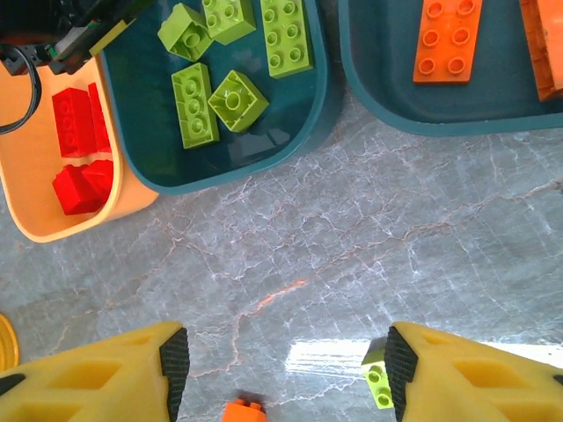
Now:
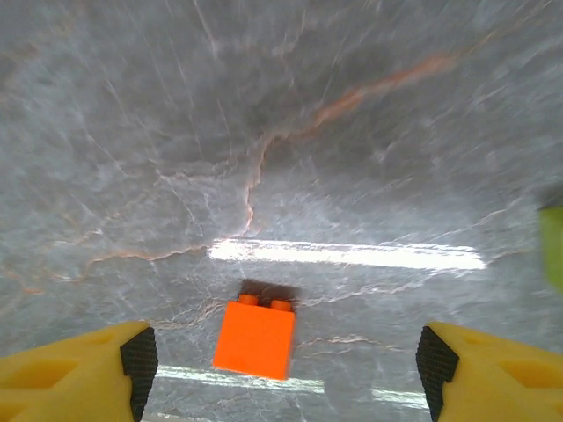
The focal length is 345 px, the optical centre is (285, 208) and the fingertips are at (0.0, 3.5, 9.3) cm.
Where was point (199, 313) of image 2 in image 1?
[219, 409]
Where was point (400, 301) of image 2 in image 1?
[315, 405]
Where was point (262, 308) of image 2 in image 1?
[245, 407]
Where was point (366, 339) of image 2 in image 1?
out of view
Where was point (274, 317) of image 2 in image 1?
[248, 412]
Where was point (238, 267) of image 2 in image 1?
[235, 382]
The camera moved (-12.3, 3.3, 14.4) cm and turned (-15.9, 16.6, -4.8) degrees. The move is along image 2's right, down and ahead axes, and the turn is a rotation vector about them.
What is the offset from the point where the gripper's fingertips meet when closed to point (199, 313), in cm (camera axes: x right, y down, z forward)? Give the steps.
Same point in image 1: (219, 409)
Lens distortion: small
With the camera's turn undone = (219, 409) rotated by (15.9, -16.6, 4.8) degrees = (107, 299)
Disparity in x = 107 - 199 = -92 px
Pixels from centre = 107 - 285 = -178 px
Depth = (focal length * move right - pixels from centre * move ahead) / disparity = (345 * (-12.3) - (-178) * 14.4) / (-92) = (-4243.5 - (-2563.2)) / (-92) = -1680.3 / (-92) = 18.3 cm
Right of the camera = (x - centre x) * depth / focal length = (199 - 285) * 18.3 / 345 = -4.6 cm
Down from the camera = (y - centre y) * depth / focal length = (313 - 208) * 18.3 / 345 = 5.6 cm
Offset = (right, down, depth) - fingertips = (-4.6, 5.6, 18.3) - (0.0, 3.5, 9.3) = (-4.6, 2.1, 9.0) cm
Between the fingers? no
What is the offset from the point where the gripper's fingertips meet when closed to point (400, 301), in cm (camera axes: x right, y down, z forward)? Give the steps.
Same point in image 1: (315, 405)
Lens distortion: small
With the camera's turn undone = (315, 405) rotated by (15.9, -16.6, 4.8) degrees = (204, 293)
Disparity in x = 204 - 400 = -196 px
Pixels from centre = 204 - 285 = -81 px
Depth = (focal length * move right - pixels from centre * move ahead) / disparity = (345 * (-12.3) - (-81) * 14.4) / (-196) = (-4243.5 - (-1166.4)) / (-196) = -3077.1 / (-196) = 15.7 cm
Right of the camera = (x - centre x) * depth / focal length = (400 - 285) * 15.7 / 345 = 5.2 cm
Down from the camera = (y - centre y) * depth / focal length = (301 - 208) * 15.7 / 345 = 4.2 cm
Offset = (right, down, depth) - fingertips = (5.2, 4.2, 15.7) - (0.0, 3.5, 9.3) = (5.2, 0.7, 6.4) cm
Between the fingers? no
